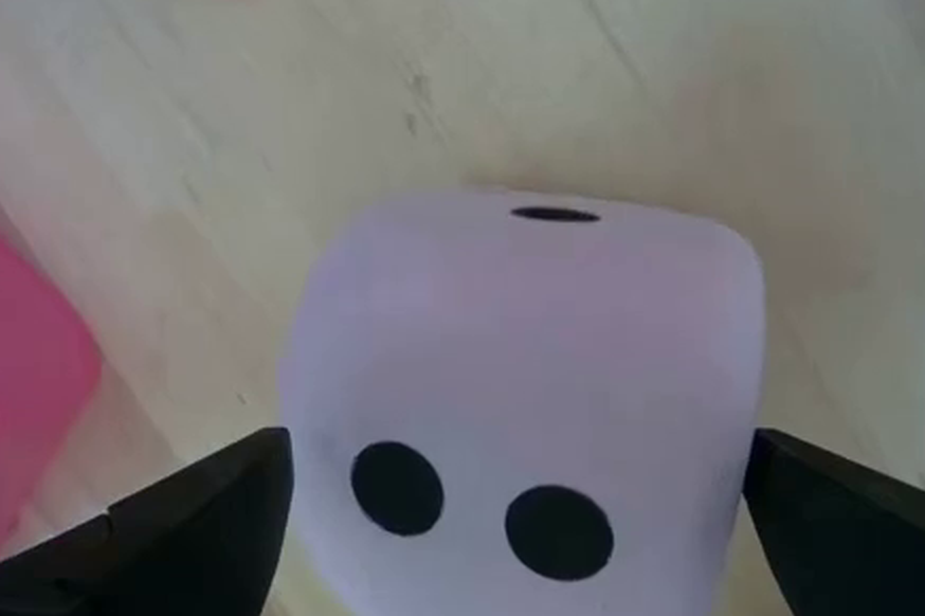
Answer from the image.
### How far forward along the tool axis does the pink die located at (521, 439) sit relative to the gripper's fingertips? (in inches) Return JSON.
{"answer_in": 0.4}

